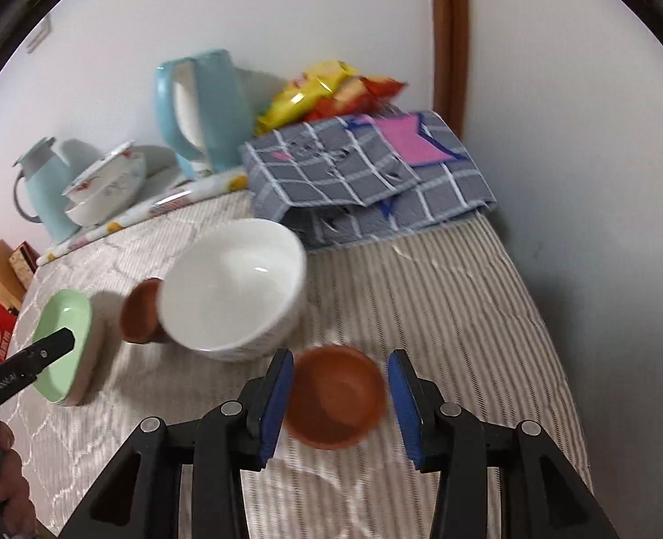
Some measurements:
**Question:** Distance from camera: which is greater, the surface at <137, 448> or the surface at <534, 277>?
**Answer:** The surface at <534, 277>.

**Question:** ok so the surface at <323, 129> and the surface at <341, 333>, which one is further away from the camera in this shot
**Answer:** The surface at <323, 129>.

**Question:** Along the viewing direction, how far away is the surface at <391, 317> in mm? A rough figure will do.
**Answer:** 224 millimeters.

